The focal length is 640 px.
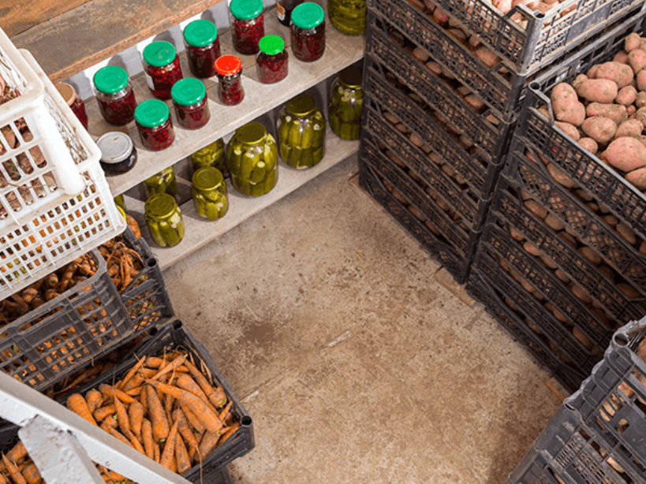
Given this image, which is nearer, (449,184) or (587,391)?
(587,391)

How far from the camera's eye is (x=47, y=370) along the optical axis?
7.50 ft

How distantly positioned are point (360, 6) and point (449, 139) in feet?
2.31

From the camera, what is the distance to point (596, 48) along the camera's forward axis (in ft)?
7.25

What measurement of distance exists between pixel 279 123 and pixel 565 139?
1.50 m

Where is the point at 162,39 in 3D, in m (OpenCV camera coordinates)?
(-0.68, -0.86, 2.71)

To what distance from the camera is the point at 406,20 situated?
2.37m

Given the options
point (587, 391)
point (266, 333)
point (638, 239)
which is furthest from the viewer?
point (266, 333)

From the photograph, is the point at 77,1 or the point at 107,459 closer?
the point at 107,459

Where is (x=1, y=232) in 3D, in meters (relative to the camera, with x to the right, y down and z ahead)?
(-0.89, -0.03, 1.77)

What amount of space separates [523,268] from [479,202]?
1.05ft

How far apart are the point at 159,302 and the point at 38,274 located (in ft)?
1.92

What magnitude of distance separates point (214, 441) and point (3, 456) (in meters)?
0.72

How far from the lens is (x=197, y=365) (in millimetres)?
2500

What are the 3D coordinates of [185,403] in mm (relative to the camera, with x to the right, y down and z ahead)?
(-510, 603, 2375)

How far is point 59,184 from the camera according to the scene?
71.1 inches

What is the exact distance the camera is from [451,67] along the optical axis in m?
2.31

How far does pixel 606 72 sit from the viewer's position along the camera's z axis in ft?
7.16

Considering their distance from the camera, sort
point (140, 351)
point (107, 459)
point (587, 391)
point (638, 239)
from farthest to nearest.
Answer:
point (140, 351), point (638, 239), point (587, 391), point (107, 459)

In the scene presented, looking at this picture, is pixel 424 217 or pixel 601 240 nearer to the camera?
pixel 601 240

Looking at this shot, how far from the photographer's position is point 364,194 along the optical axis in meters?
3.41

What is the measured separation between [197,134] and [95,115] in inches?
16.3

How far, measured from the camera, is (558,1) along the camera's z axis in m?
2.10
